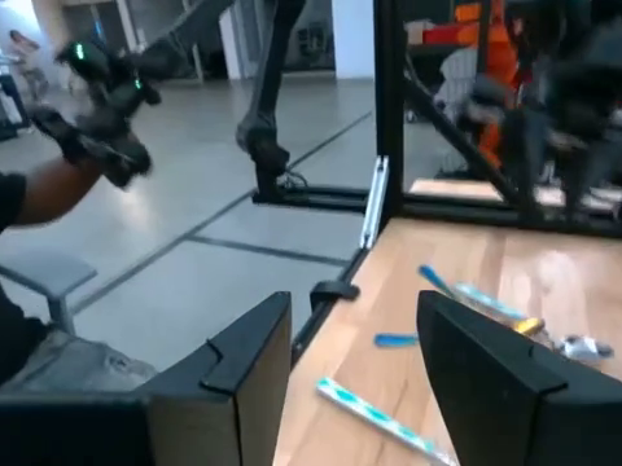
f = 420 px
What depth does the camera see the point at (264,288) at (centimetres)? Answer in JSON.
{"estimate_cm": 201.2}
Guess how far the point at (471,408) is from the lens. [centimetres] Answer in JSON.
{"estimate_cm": 7.7}
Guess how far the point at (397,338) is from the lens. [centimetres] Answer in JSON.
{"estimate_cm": 45.8}
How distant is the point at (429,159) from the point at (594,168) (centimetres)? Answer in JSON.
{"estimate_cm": 292.9}
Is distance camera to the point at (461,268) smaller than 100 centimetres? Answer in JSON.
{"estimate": true}
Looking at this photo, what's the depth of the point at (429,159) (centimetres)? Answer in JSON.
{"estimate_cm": 314.7}
